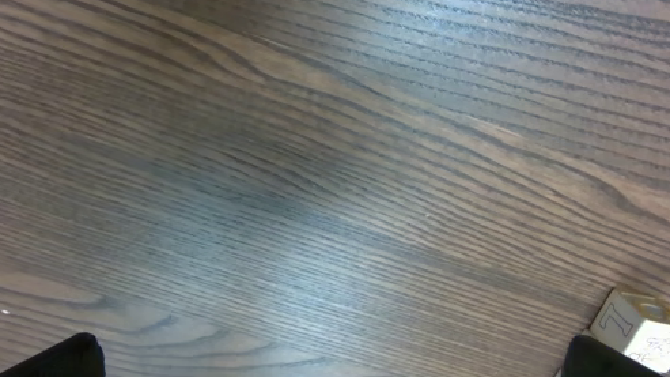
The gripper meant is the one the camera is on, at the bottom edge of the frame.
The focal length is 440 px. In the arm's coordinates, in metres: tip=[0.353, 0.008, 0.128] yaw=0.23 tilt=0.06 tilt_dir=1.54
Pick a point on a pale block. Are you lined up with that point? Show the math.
Pale block: at (639, 325)
Spot straight below the gripper: (320, 166)
Error right in the image ~ 0.168 m
Error up in the image ~ -0.078 m
Image right, in the arm's axes = (cos(yaw), sin(yaw)) = (cos(0.23), sin(0.23)) = (0.974, 0.228)
Image up, in the arm's axes = (-sin(yaw), cos(yaw)) = (-0.228, 0.974)
Move = error right * image right + error up * image up = 0.168 * (0.974, 0.228) + (-0.078) * (-0.228, 0.974) = (0.181, -0.038) m
Target = tip + move = (0.353, 0.008) + (0.181, -0.038) = (0.534, -0.030) m
Length of the move = sqrt(0.181**2 + (-0.038)**2) = 0.185 m
Lined up (within 0.02 m)? 0.185 >= 0.02, so no
